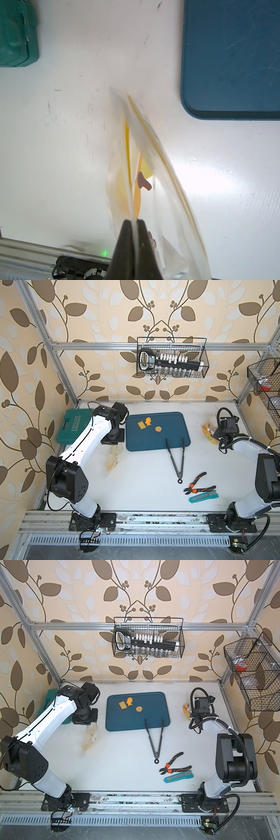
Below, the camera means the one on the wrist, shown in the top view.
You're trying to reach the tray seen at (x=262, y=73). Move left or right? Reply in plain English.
In this image, the tray seen at (x=262, y=73) sits on the gripper's right.
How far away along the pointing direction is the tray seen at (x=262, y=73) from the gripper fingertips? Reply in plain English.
The along-axis distance from the fingertips to the tray seen at (x=262, y=73) works out to 153 mm.
